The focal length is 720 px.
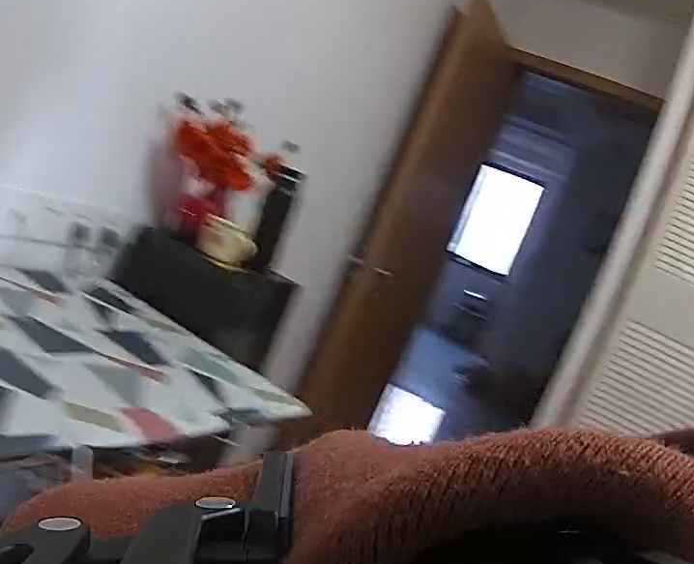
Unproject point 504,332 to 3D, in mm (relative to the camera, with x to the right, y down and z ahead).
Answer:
(730, 231, 3299)

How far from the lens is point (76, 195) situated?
4.417 feet

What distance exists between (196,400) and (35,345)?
10.69 inches

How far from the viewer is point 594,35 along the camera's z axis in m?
2.962

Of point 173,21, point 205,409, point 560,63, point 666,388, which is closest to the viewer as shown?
point 205,409

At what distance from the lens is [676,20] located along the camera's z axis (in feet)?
9.016

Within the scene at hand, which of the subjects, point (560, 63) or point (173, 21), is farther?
point (560, 63)

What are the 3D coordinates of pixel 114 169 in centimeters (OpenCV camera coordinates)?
(-46.8, -22.9, 139.8)

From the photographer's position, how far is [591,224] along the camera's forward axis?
316.5 centimetres

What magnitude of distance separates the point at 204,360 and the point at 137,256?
362 millimetres

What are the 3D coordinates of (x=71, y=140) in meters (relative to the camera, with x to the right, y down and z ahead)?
(-0.524, -0.272, 1.291)

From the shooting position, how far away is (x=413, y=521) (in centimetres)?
8.3

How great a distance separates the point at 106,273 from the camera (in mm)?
1472

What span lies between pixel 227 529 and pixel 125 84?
4.540ft

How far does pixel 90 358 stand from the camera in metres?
1.081

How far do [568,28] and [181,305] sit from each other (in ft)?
7.615

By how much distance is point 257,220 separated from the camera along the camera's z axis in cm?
179.0

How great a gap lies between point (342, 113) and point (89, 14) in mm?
880

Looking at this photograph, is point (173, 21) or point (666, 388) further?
point (666, 388)

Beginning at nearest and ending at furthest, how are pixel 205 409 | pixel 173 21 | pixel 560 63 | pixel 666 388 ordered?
pixel 205 409
pixel 173 21
pixel 666 388
pixel 560 63

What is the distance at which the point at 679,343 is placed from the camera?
6.650 ft

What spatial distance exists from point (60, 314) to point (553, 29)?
2624 millimetres
